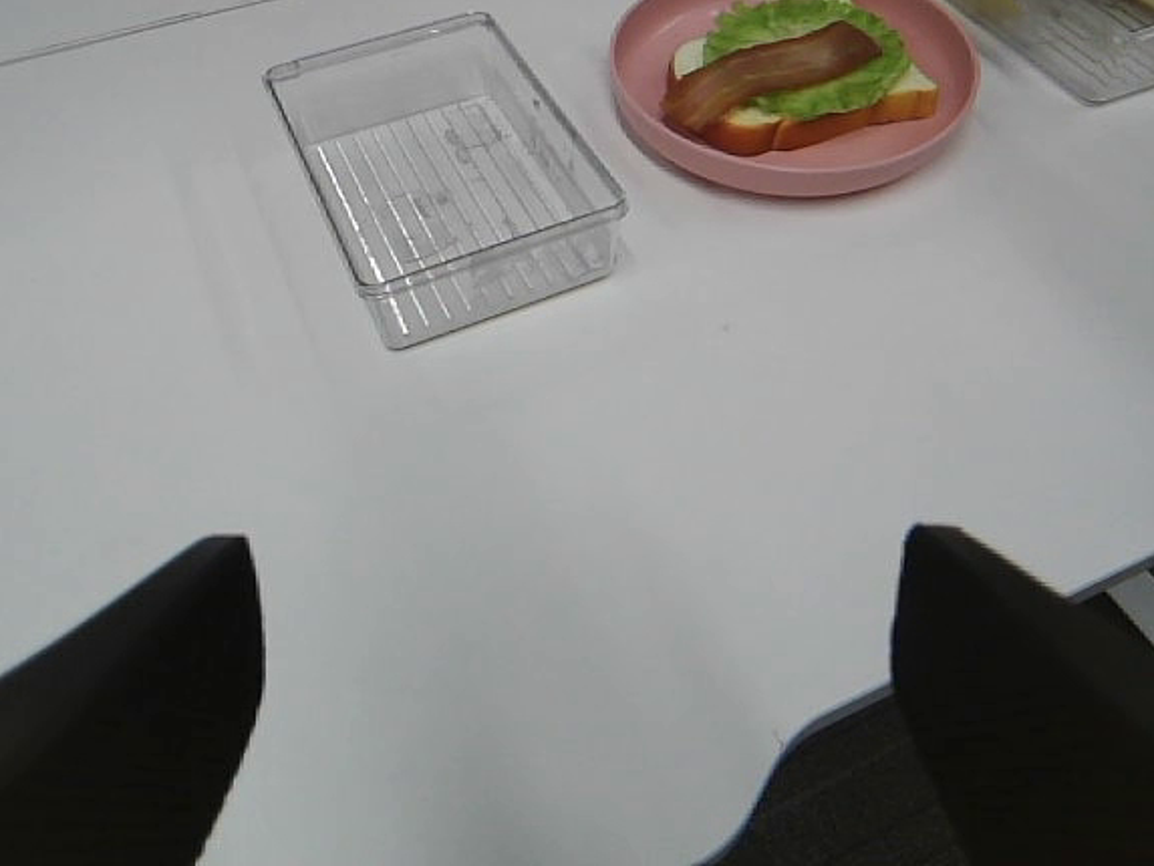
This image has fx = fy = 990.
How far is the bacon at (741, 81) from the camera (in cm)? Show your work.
Actual size ~ 12.3 cm
Edges: (666, 111), (864, 33)
Size in pixels = sqrt((864 - 666)**2 + (111 - 33)**2) = 213 px
Depth = focal length * actual size / size in pixels = 990 * 12.3 / 213 = 57.2 cm
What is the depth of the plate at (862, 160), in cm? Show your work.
Actual size ~ 20.4 cm
Edges: (613, 78), (977, 78)
Size in pixels = 977 - 613 = 364 px
Depth = focal length * actual size / size in pixels = 990 * 20.4 / 364 = 55.5 cm
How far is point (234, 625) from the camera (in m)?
0.110
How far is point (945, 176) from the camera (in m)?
0.547
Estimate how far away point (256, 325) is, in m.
0.489
